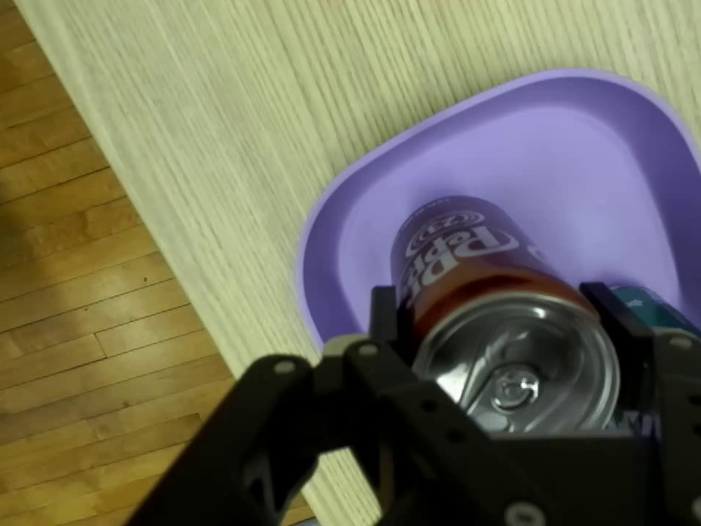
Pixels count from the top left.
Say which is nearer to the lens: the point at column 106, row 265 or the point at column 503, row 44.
the point at column 503, row 44
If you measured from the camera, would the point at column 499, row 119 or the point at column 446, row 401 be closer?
the point at column 446, row 401
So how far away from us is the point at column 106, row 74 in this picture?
25.8 cm
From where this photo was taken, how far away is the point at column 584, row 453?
9.1 cm
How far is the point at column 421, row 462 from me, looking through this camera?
8.5 cm
